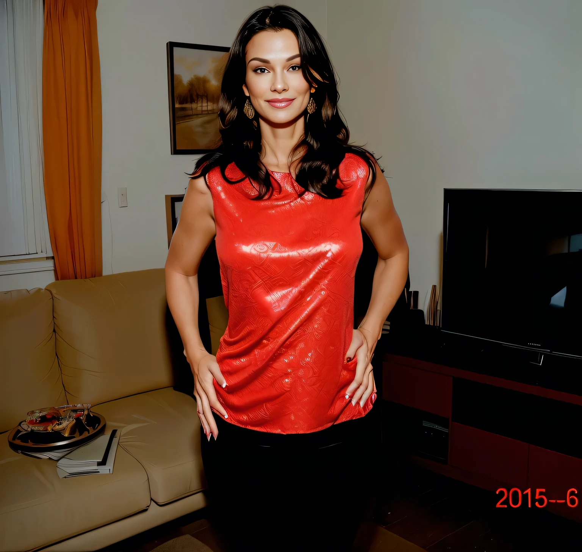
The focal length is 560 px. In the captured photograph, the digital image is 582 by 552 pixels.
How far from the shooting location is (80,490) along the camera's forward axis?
1.93 metres

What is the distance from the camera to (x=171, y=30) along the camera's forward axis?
3.04 meters

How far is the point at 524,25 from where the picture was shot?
249 cm

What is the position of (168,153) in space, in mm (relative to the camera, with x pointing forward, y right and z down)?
(3098, -677, -677)

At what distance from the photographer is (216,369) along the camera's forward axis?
1235 millimetres

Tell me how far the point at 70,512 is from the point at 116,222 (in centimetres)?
152

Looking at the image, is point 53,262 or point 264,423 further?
point 53,262

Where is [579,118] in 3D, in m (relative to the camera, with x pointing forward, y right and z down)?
(2.36, 1.22, -0.66)

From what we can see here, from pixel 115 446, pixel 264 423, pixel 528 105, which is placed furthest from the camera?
pixel 528 105

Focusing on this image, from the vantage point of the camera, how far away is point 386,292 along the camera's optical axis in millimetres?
1364

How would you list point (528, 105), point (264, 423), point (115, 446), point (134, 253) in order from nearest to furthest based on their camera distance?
point (264, 423) → point (115, 446) → point (528, 105) → point (134, 253)

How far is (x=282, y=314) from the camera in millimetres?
1129

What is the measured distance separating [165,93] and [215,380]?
2235 mm

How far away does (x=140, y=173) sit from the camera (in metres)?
3.01

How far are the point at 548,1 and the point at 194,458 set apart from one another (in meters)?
2.40

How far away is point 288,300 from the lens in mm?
1123

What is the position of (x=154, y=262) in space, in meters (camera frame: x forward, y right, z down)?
(3.11, -0.76, -0.07)

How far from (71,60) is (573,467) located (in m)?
2.77

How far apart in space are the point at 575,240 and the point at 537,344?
0.45 metres

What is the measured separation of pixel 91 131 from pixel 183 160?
1.84ft

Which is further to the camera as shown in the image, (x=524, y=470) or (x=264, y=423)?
(x=524, y=470)

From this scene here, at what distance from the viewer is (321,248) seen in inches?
44.3
